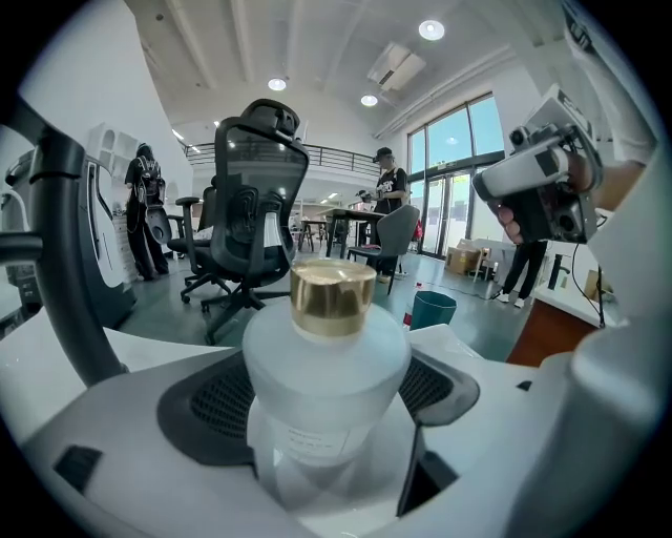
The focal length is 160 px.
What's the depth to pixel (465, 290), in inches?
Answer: about 67.3 in
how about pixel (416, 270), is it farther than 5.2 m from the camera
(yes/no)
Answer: no
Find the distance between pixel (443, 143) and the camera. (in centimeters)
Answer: about 327.4 cm
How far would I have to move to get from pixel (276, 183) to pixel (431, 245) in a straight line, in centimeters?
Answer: about 473.6 cm
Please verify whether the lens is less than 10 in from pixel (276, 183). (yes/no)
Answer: no
